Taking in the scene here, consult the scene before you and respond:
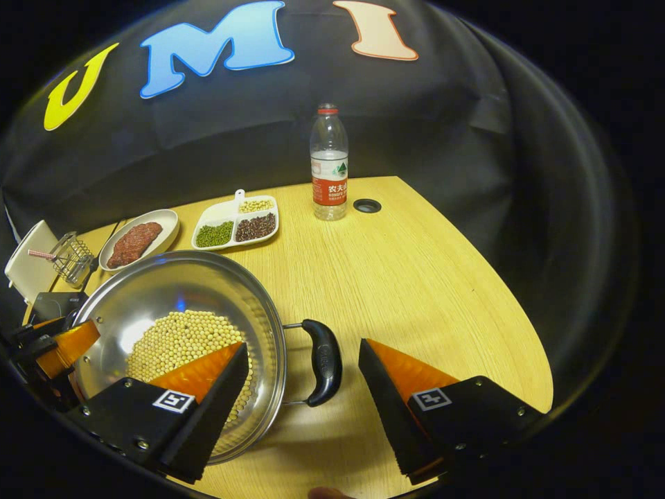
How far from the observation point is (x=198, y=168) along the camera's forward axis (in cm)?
41.2

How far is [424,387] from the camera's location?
82 millimetres

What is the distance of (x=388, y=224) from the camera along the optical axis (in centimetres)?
37.6

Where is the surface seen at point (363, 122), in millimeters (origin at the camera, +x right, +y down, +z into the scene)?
(79, -317, 418)

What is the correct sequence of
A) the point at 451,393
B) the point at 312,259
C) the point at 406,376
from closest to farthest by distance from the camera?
the point at 451,393 → the point at 406,376 → the point at 312,259

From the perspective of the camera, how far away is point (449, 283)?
272mm

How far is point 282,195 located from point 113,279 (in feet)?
1.251

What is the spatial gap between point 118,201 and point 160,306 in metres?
0.465

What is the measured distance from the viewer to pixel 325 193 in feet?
1.155

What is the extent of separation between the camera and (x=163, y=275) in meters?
0.215

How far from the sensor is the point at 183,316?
0.216m

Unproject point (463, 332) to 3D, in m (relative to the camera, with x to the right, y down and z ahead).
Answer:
(0.157, 0.106, 0.213)

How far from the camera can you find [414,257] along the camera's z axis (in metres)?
0.312

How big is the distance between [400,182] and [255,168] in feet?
1.127

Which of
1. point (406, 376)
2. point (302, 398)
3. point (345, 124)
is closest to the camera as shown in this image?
point (406, 376)

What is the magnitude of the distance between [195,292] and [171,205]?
393 millimetres

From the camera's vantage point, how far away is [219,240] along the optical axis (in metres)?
0.336

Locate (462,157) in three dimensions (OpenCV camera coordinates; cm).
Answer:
(36.1, -27.8, 48.3)

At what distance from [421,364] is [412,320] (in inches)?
5.25

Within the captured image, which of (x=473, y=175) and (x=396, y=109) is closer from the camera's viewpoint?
(x=396, y=109)

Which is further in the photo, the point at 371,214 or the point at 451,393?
the point at 371,214

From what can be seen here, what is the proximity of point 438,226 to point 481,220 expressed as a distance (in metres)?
0.320

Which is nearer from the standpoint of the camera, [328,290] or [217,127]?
[328,290]
